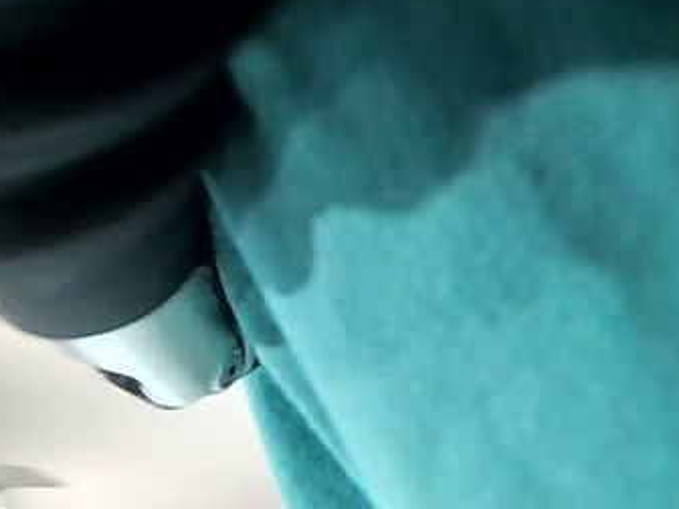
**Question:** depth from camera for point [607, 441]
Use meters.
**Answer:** It's roughly 0.07 m from the lens.

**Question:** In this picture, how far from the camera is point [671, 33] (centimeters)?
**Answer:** 8 cm, roughly.

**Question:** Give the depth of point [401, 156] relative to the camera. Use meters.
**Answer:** Around 0.08 m.

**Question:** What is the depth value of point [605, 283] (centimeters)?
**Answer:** It's 7 cm away.

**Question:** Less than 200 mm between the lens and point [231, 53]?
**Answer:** Yes

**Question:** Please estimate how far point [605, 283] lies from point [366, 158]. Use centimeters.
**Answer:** approx 3 cm

